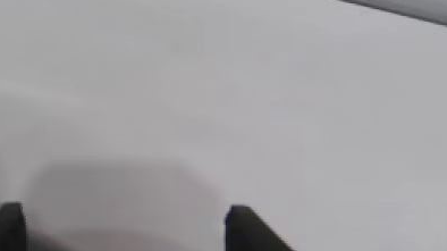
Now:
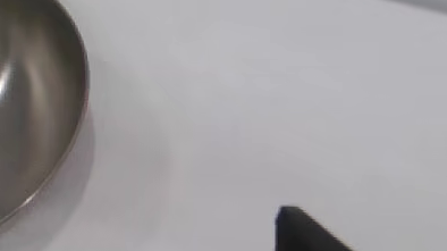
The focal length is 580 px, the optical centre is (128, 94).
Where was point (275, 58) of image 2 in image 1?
[332, 208]
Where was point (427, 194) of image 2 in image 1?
out of view
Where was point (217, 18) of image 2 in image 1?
[231, 125]
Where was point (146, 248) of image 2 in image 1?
out of view
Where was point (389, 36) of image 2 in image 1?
out of view
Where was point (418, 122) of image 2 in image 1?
out of view
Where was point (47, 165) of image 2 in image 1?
out of view
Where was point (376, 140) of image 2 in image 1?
out of view
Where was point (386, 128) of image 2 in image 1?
out of view
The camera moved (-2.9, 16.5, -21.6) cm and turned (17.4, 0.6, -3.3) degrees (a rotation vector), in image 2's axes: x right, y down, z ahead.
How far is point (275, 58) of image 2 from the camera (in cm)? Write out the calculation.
Match in image 1: (332, 208)
Lens distortion: small
Corrected for the turn = (332, 208) rotated by (-17.4, -0.6, 3.3) degrees = (336, 422)
Shift in y = 422 - 58 = 364 px
Pixels from centre = 422 - 94 = 328 px
Depth = (focal length * move down - pixels from centre * move ahead) / shift = (580 * 16.5 - 328 * (-21.6)) / 364 = (9570 - (-7084.8)) / 364 = 16654.8 / 364 = 45.8 cm
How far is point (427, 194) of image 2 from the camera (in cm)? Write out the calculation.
Match in image 1: out of view, so can't triangulate
Depth ≈ 39.5 cm
